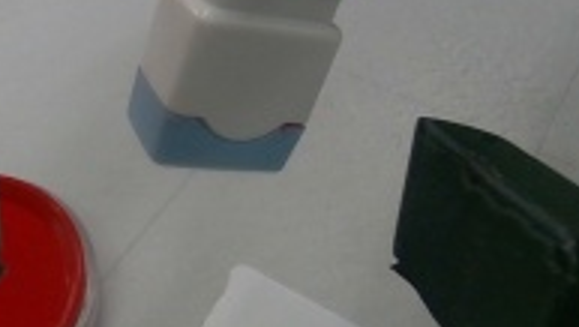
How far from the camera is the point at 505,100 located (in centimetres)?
26.0

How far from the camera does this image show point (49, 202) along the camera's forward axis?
184mm

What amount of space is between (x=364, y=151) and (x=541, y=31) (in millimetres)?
103

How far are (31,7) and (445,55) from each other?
169mm

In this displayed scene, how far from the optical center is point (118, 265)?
19.1cm

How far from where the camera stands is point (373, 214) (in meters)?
0.217

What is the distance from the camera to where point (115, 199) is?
0.207m

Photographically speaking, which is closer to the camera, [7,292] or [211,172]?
[7,292]

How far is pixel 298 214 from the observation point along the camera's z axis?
213mm

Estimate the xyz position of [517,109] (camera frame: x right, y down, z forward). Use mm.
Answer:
(79, -18, 257)

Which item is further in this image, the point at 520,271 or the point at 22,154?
the point at 22,154

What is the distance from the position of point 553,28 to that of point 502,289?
8.87 inches

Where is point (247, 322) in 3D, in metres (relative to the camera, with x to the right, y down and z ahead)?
(-0.012, 0.046, 0.185)

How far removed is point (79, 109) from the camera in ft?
0.758

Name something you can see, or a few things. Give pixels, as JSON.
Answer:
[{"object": "blue-and-white stamp", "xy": [235, 73]}]

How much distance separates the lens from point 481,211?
0.095 meters

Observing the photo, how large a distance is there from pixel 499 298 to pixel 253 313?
10.6cm

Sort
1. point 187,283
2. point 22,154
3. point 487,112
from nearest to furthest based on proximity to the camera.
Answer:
point 187,283 → point 22,154 → point 487,112
